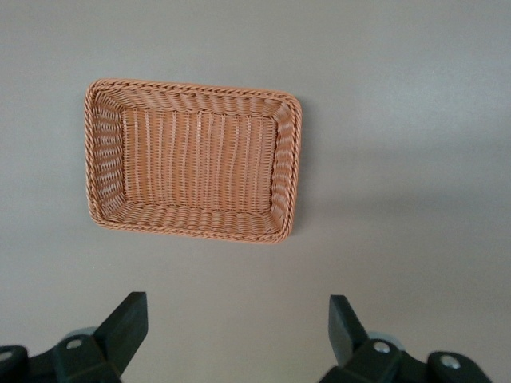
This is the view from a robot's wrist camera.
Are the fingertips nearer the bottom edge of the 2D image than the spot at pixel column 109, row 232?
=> Yes.
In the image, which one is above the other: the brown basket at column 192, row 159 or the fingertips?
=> The brown basket at column 192, row 159.
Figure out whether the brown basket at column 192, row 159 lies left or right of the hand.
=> Left.
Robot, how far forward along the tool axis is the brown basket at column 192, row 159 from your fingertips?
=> 15.7 inches.
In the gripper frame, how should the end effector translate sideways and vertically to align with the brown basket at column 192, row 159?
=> 4.2 inches to the left, then 3.6 inches up.
